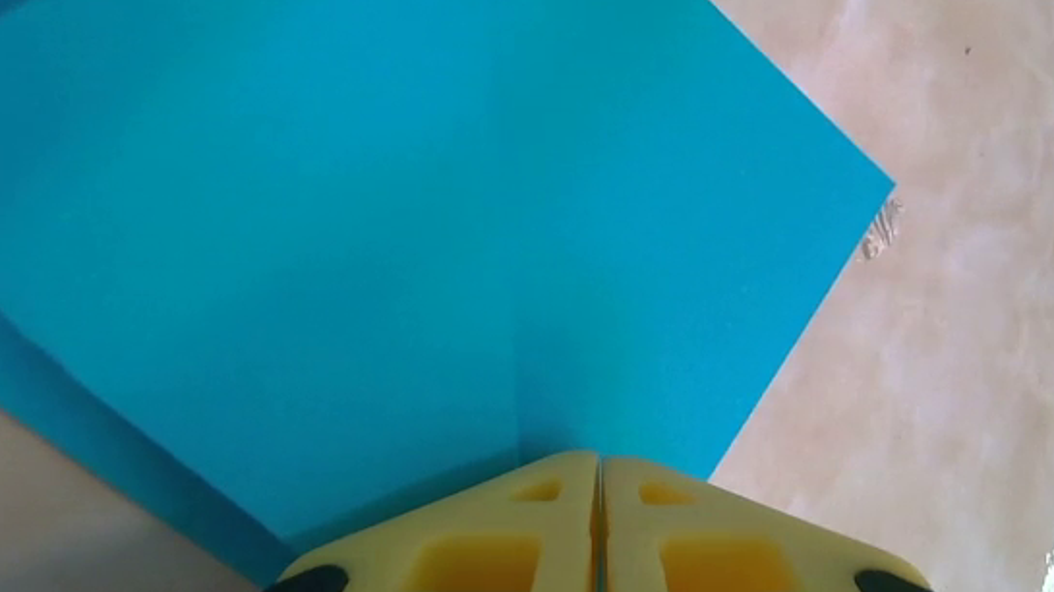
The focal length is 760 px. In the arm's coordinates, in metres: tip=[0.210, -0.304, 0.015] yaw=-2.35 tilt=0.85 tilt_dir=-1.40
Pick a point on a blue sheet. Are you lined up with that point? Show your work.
Blue sheet: pixel (399, 192)
Going straight down, the gripper lands at: (588, 488)
Error right in the image ~ -0.027 m
Error up in the image ~ 0.036 m
Image right, in the arm's axes = (cos(yaw), sin(yaw)) = (cos(-2.35), sin(-2.35)) = (-0.703, -0.711)
Image up, in the arm's axes = (-sin(yaw), cos(yaw)) = (0.711, -0.703)
Move = error right * image right + error up * image up = -0.027 * (-0.703, -0.711) + 0.036 * (0.711, -0.703) = (0.045, -0.006) m
New position = tip + move = (0.210, -0.304) + (0.045, -0.006) = (0.255, -0.310) m
Distance to move = sqrt(0.045**2 + (-0.006)**2) = 0.045 m
Lined up (within 0.02 m)? 0.045 >= 0.02, so no
